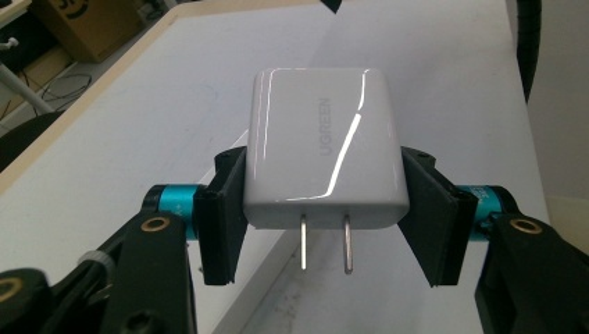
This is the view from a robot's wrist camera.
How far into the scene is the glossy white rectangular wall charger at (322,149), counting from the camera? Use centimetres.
7.9 centimetres

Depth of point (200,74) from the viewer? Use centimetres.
39.5 centimetres

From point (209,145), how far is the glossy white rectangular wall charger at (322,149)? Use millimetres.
243 millimetres

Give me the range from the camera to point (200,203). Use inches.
2.5 inches

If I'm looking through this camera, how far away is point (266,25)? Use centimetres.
44.1 centimetres

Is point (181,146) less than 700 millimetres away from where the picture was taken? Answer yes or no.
Yes

